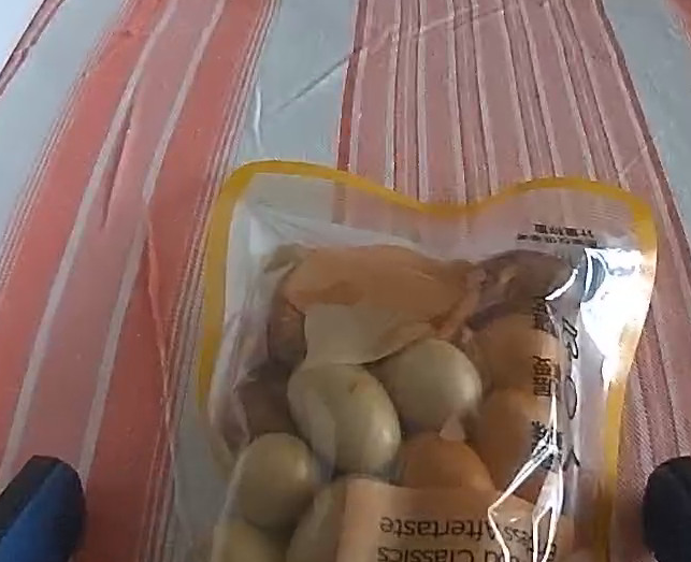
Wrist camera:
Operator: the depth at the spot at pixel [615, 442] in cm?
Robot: The depth of the spot at pixel [615, 442] is 11.4 cm.
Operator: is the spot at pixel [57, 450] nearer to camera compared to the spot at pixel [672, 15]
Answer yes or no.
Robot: Yes
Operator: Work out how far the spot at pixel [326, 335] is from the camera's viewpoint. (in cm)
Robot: The camera is separated from the spot at pixel [326, 335] by 10.4 cm.
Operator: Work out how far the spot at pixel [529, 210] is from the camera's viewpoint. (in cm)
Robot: Looking through the camera, the spot at pixel [529, 210] is about 13.6 cm away.
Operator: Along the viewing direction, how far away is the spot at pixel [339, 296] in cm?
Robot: The camera is separated from the spot at pixel [339, 296] by 11.0 cm.
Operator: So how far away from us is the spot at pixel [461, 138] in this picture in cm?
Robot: The spot at pixel [461, 138] has a depth from the camera of 16.3 cm.
